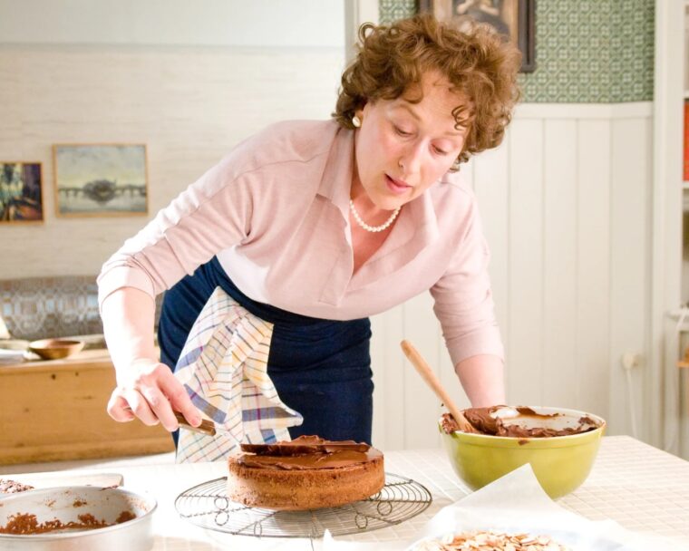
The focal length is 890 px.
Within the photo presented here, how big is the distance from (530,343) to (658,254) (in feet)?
1.87

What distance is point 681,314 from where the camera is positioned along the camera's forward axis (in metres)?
3.25

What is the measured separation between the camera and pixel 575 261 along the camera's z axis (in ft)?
11.0

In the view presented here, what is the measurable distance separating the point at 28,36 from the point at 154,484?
557 centimetres

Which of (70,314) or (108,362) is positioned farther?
(70,314)

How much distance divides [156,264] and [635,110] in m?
2.34

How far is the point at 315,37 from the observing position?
668 centimetres

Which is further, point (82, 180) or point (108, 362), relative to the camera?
point (82, 180)

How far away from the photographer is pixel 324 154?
1.63 m

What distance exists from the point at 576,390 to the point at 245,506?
2.38m

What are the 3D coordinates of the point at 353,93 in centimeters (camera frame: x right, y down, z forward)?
(2, -34, 166)

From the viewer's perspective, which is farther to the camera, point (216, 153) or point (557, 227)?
point (216, 153)

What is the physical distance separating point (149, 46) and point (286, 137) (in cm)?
521

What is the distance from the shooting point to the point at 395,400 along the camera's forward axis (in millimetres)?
3279

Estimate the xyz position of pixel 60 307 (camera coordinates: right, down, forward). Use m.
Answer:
(-1.91, 0.22, 5.97)

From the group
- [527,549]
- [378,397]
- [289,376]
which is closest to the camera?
[527,549]

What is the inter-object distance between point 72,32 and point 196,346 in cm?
510

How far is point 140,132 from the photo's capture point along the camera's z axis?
651 centimetres

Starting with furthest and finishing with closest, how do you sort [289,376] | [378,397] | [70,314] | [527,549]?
[70,314] > [378,397] > [289,376] > [527,549]

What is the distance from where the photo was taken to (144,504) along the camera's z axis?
111cm

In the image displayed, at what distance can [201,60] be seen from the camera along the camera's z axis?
653cm

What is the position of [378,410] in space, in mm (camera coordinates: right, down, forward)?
(125, 496, 3270)

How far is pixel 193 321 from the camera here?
1979 millimetres
